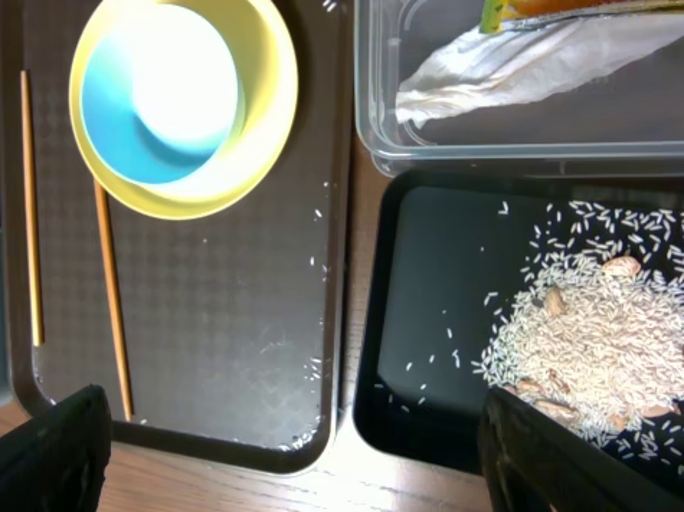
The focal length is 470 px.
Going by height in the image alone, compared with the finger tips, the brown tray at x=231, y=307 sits higher.
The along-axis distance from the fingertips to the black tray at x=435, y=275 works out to 0.218 m.
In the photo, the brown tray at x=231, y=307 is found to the left of the gripper.
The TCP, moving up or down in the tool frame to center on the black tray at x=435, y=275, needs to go 0.075 m down.
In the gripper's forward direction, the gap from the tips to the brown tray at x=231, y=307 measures 0.246 m.
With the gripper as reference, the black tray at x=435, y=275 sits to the right.
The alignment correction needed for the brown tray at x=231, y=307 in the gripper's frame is 0.048 m to the left and 0.118 m down.
